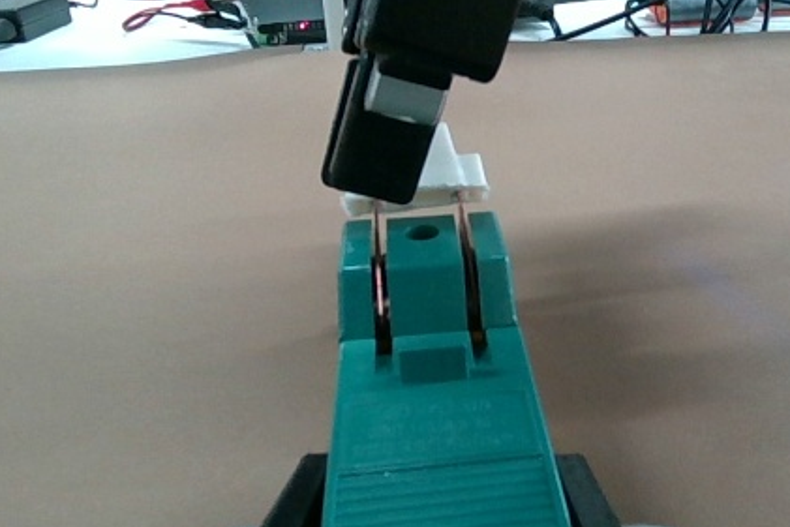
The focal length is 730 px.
How long is a straight line from the fingertips to the load switch at pixel (434, 424)? No need to be exact.
33 mm
